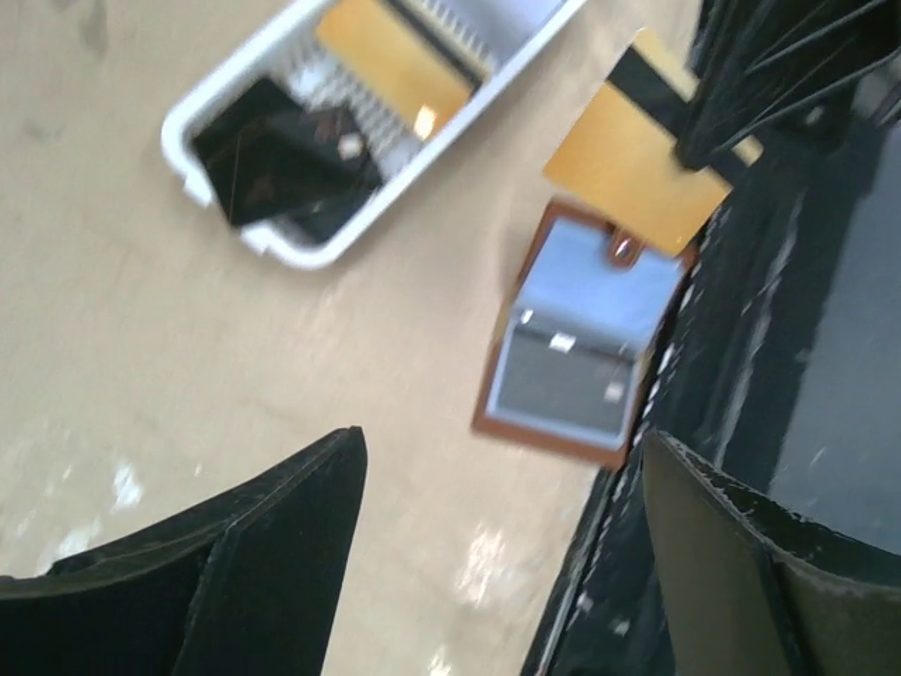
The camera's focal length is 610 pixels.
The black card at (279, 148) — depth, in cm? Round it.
~32 cm

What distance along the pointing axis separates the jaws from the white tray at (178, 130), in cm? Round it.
~20 cm

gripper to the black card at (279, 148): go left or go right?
left

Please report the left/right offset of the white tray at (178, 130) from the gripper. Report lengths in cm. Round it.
left: 17 cm

